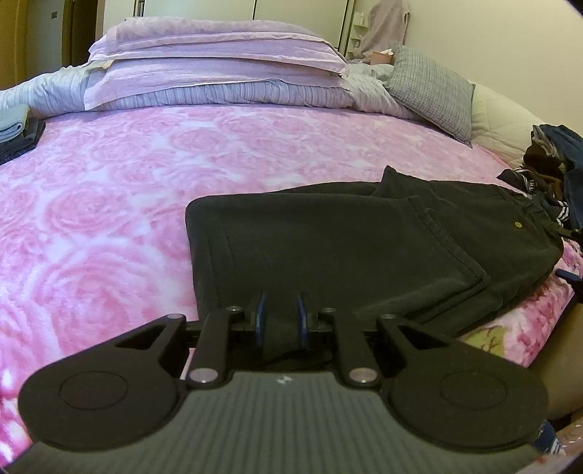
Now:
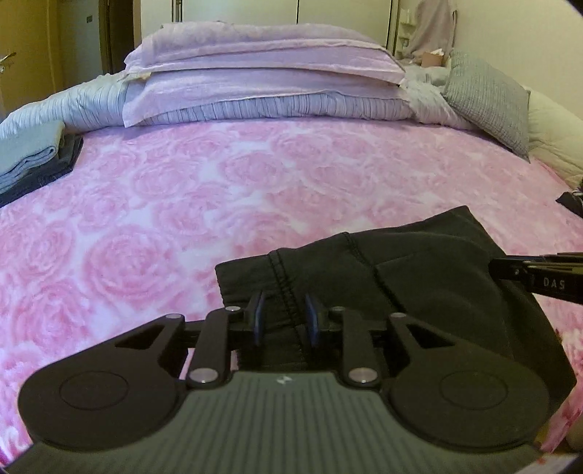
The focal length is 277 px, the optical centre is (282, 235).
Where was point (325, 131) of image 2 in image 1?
[267, 114]
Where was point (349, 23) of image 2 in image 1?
[303, 25]
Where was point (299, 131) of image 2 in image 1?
[243, 113]
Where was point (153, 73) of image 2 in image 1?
[115, 61]
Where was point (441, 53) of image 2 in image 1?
[390, 53]
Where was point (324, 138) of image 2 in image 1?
[266, 119]
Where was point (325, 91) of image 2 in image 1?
[269, 79]
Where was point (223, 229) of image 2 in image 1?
[169, 180]
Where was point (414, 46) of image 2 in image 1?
[365, 47]
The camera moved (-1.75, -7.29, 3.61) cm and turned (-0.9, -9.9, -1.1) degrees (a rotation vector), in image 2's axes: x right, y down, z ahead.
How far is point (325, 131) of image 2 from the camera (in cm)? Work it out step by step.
Match in image 1: (267, 114)
Lens distortion: too large to triangulate
Estimated depth ≈ 59.3 cm
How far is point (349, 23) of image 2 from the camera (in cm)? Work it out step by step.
Match in image 1: (303, 25)
Lens distortion: too large to triangulate
Estimated depth ≈ 160.5 cm
